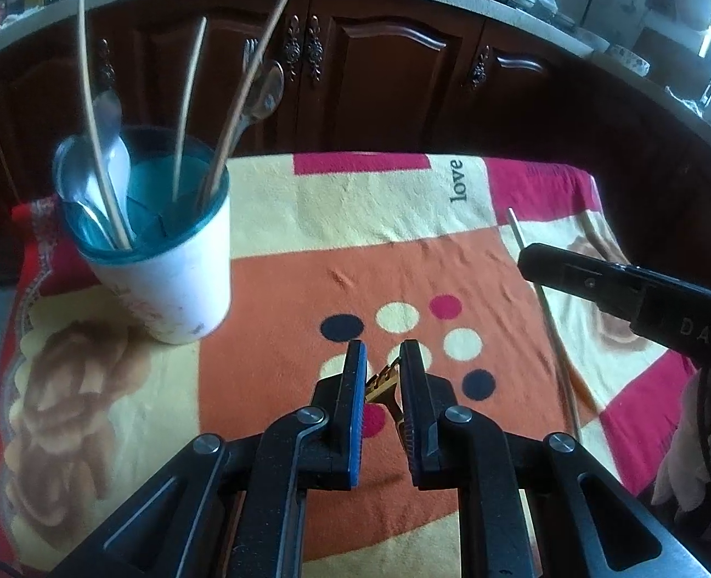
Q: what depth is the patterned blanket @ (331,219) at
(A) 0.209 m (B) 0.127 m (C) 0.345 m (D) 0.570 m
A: C
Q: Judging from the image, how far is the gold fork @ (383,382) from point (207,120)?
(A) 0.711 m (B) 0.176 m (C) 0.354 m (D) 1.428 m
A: A
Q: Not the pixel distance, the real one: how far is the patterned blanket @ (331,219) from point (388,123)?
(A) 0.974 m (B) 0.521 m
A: B
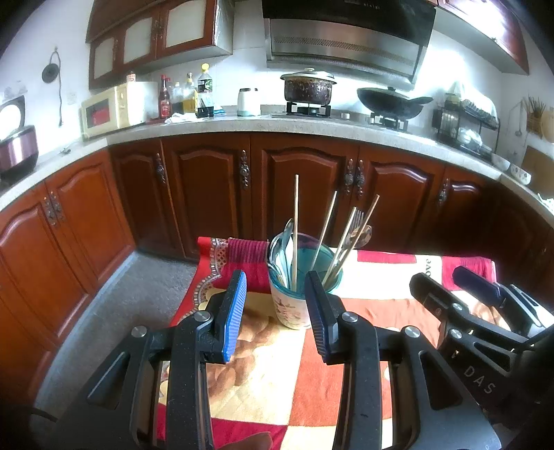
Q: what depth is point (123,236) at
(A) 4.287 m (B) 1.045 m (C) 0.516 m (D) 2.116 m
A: B
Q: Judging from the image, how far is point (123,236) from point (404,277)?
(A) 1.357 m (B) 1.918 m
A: A
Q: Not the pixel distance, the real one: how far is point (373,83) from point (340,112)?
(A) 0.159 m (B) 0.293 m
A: B
